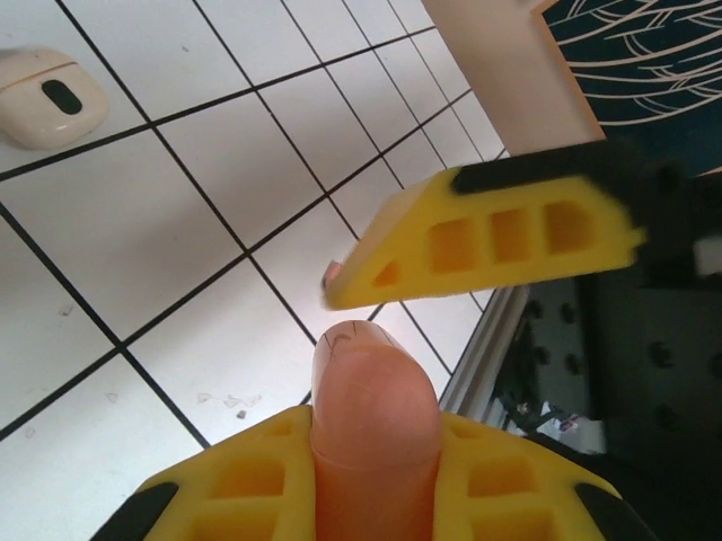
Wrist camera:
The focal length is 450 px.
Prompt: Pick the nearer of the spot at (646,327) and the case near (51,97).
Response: the spot at (646,327)

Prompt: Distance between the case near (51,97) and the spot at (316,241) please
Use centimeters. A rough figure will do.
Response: 19 centimeters

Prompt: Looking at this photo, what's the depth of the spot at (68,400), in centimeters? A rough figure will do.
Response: 21 centimeters

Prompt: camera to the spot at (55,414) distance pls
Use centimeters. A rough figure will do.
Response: 20 centimeters

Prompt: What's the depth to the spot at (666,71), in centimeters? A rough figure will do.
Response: 58 centimeters

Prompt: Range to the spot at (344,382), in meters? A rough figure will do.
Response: 0.07 meters

